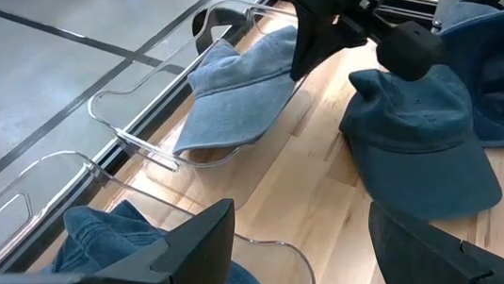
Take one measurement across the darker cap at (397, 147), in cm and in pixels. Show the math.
Real span ≈ 13.5 cm
Edges: (355, 162), (472, 123)
Span in pixels = √((472 − 355)² + (162 − 123)²) = 123 px
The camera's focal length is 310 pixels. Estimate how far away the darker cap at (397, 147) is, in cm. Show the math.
Depth = focal length × real span ÷ span in pixels = 310 × 13.5 ÷ 123 = 34.0 cm
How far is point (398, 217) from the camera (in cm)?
9.1
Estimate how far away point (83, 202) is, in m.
0.351
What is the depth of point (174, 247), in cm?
6.8
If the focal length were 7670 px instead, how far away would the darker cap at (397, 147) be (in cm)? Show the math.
Depth = focal length × real span ÷ span in pixels = 7670 × 13.5 ÷ 123 = 841.8 cm
